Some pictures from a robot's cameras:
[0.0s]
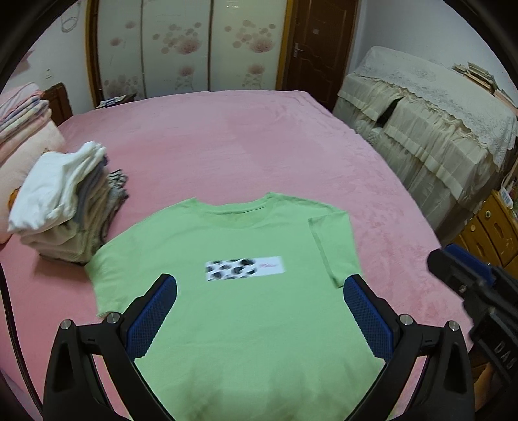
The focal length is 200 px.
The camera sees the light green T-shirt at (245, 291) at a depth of 0.316 m.
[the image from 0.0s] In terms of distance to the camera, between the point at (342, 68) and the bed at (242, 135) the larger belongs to the point at (342, 68).
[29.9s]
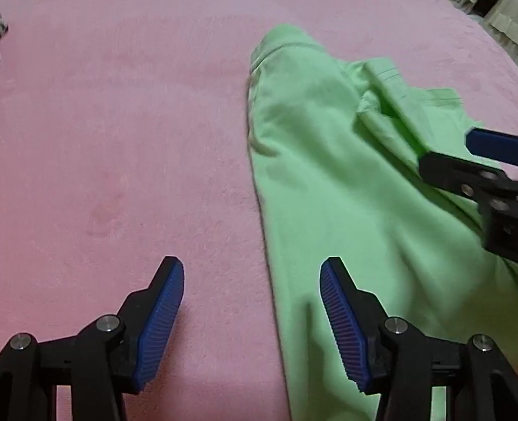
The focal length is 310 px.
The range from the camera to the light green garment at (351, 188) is 0.199 m.
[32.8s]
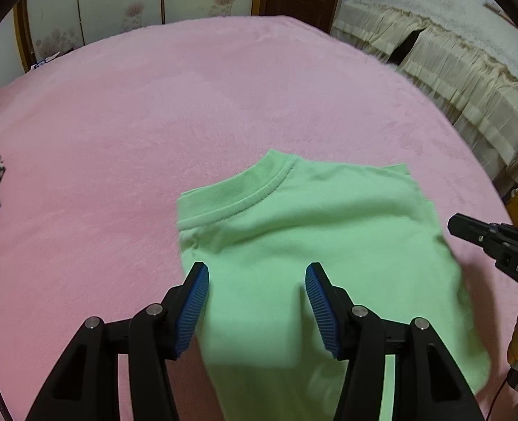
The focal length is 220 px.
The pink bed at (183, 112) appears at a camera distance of 0.238 m.
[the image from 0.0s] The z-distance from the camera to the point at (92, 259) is 0.304 m.
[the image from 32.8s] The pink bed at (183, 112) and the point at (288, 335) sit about 0.253 m from each other.
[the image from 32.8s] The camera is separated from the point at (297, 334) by 0.119 m.
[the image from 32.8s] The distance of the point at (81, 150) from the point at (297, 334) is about 0.288 m.
